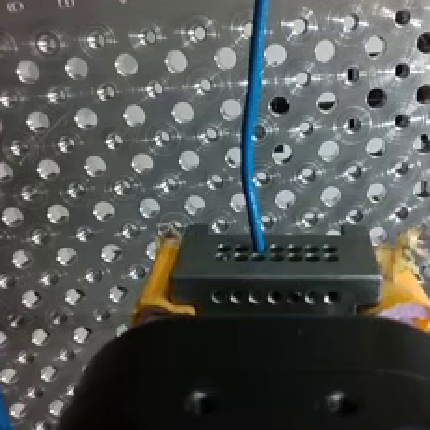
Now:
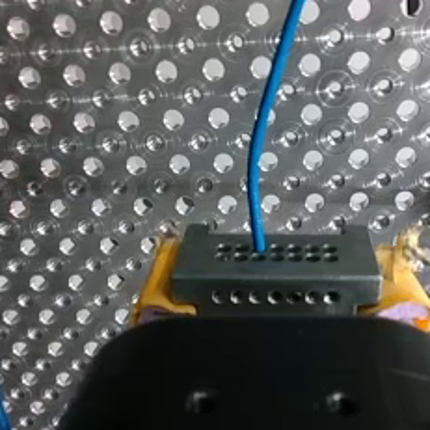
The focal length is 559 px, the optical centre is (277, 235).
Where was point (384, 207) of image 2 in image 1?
hidden
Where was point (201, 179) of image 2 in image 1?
[57, 311]
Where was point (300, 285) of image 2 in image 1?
moved
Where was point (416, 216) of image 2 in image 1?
hidden
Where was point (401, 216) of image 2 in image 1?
hidden
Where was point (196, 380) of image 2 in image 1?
on the gripper
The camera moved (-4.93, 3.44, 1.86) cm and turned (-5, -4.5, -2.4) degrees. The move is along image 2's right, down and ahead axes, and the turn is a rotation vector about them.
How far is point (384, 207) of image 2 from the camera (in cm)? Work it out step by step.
Same point in image 1: hidden, so can't triangulate
Estimated depth ≈ 25.5 cm
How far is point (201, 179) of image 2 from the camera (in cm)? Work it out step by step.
Same point in image 1: (57, 311)
Lens distortion: small
Corrected for the turn = (57, 311) rotated by (5, 4.5, 2.4) degrees = (106, 252)
Shift in x = 106 − 201 = -95 px
Pixels from centre = 106 − 277 = -171 px
Depth = (focal length × move right − pixels from centre × move ahead) / shift = (559 × (-4.93) − (-171) × 1.86) / (-95) = (-2755.87 − (-318.06)) / (-95) = -2437.81 / (-95) = 25.7 cm
